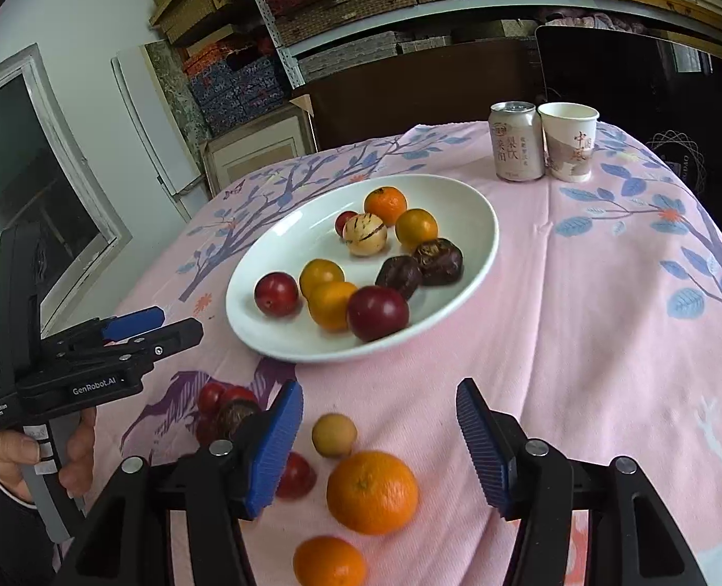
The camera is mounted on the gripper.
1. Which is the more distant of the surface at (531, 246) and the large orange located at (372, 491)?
the surface at (531, 246)
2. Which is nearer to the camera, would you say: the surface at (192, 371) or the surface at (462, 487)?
the surface at (462, 487)
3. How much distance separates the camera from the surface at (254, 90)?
approximately 1207 mm
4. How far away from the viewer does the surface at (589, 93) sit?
approximately 657 mm
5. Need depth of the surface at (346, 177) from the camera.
approximately 496 mm
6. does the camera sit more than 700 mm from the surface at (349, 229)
no
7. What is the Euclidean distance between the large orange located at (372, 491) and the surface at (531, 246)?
approximately 232 mm
